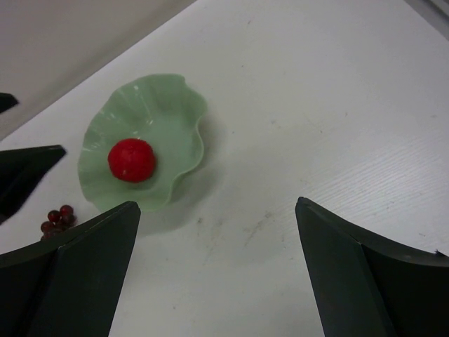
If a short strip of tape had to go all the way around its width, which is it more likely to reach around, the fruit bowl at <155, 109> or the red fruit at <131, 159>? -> The red fruit.
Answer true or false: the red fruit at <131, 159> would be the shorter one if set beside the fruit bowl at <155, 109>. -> True.
